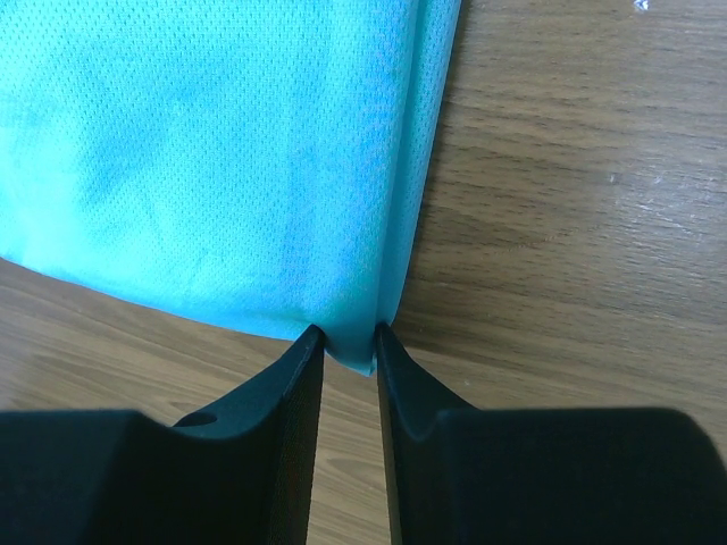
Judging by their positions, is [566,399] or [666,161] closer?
[666,161]

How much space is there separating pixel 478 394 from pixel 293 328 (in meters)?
0.068

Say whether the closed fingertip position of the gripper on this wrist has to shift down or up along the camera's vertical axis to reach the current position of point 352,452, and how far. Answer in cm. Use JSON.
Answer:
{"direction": "down", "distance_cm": 6.0}

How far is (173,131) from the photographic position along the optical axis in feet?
0.434

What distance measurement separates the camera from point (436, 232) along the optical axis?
12.3cm

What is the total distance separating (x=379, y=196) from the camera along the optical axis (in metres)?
0.119

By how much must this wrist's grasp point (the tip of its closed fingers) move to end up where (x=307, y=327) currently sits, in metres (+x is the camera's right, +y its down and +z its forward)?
(-0.014, -0.002, 0.005)

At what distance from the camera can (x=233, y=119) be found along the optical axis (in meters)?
0.124

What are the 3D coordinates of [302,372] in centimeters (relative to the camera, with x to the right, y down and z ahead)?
(-1.5, 2.3, 10.3)

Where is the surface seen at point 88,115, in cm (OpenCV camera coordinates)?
(-8.6, -4.9, 13.6)

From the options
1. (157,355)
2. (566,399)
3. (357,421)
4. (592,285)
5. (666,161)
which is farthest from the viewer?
(157,355)

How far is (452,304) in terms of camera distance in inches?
5.32

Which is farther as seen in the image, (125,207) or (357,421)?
(357,421)

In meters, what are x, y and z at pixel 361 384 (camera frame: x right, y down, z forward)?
(-0.002, 0.042, 0.170)

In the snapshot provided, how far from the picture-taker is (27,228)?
173 mm

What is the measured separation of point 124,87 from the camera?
0.420 feet

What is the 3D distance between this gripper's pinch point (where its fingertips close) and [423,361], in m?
0.027

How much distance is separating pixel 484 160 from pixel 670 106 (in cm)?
3.9

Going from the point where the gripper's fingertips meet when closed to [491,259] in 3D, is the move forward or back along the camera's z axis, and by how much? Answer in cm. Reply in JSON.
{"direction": "back", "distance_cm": 2.7}

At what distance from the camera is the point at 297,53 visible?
0.108 m

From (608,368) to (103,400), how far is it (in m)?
0.266

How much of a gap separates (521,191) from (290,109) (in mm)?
63

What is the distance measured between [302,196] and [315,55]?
3.9 centimetres

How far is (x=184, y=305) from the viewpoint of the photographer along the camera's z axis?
0.168 metres

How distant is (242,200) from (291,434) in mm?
78

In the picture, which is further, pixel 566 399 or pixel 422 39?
pixel 566 399

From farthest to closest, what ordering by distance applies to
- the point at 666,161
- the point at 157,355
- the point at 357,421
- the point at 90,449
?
the point at 157,355 > the point at 357,421 > the point at 666,161 > the point at 90,449
